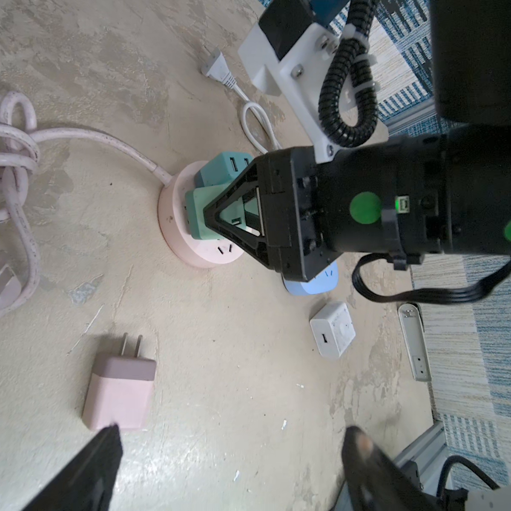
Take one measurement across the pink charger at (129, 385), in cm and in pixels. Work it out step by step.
Real size ≈ 4.4 cm
Edges: (91, 377), (152, 390)
Apparent size = sqrt((152 - 91)^2 + (390 - 377)^2) = 62 px
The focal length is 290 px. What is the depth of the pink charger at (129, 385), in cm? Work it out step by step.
Depth = focal length * real size / apparent size = 290 * 4.4 / 62 = 20.6 cm
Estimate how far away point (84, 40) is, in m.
0.261
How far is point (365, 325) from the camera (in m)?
0.512
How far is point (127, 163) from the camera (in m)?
0.267
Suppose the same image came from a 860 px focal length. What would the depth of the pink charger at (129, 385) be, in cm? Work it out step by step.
Depth = focal length * real size / apparent size = 860 * 4.4 / 62 = 61.0 cm
